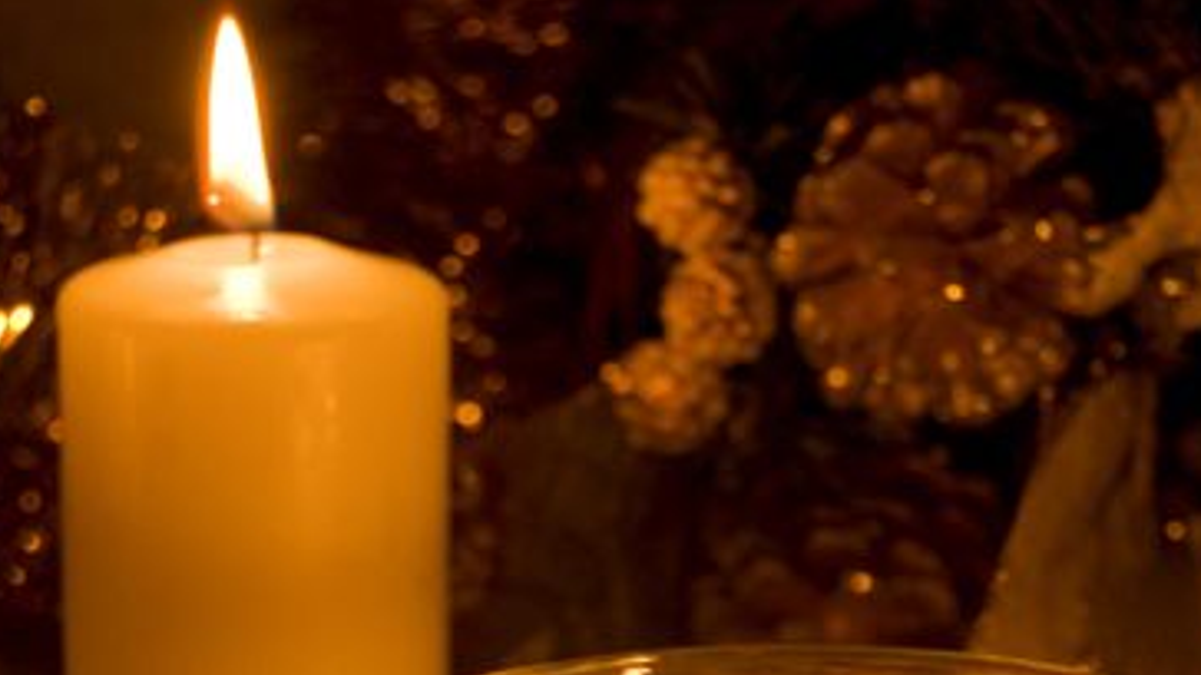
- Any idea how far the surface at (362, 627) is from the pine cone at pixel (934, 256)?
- 0.108 metres
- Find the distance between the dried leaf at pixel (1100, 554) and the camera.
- 0.670 metres
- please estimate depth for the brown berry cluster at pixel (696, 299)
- 0.662 metres
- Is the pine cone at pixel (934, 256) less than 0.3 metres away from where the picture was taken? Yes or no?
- no
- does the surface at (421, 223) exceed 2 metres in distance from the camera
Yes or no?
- no
